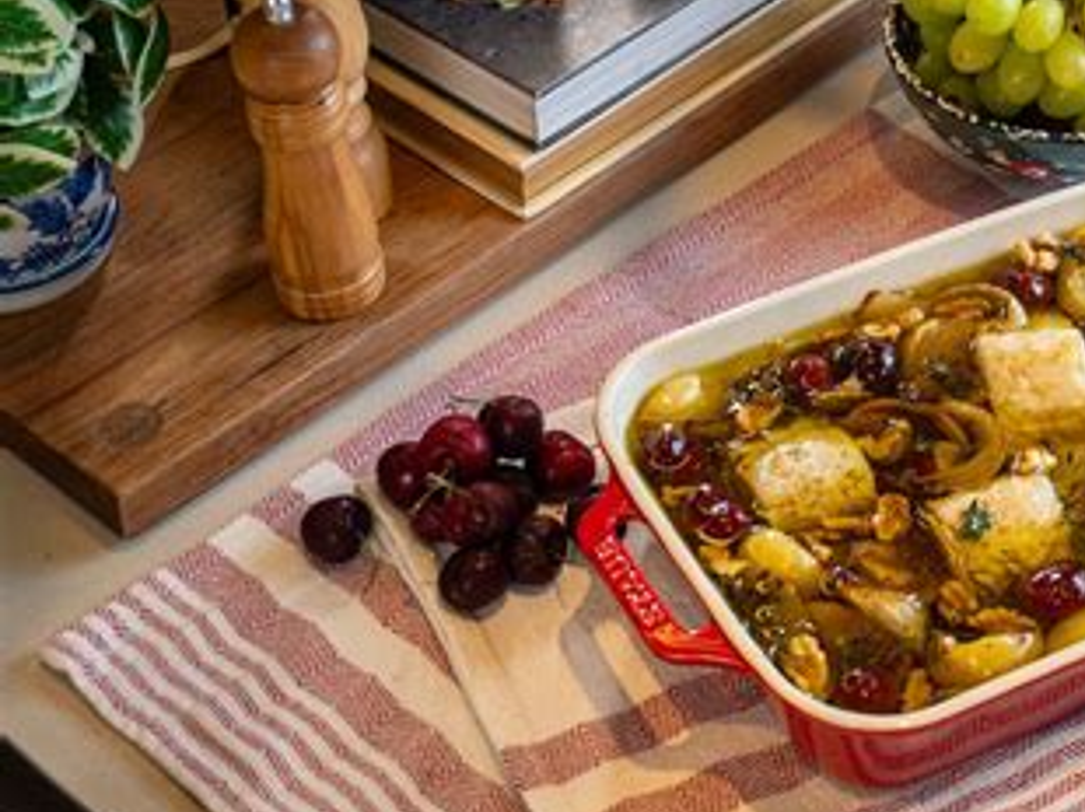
Where along the depth axis is the bowl of grapes on cloth at (1062, 33), counting from the camera? Measure in m. Round it. -> 1.7
Where along the depth axis is the wooden pepper mill at (306, 162), counting from the camera? Measure in m. Round it. -> 1.7
Where along the depth axis is the ceramic baking dish handle at (642, 589), counting from the camera? Measure in m. Round it. -> 1.5
Where along the depth axis is pixel (568, 250), counting from the camera? Measure in m. Round it. -> 1.8
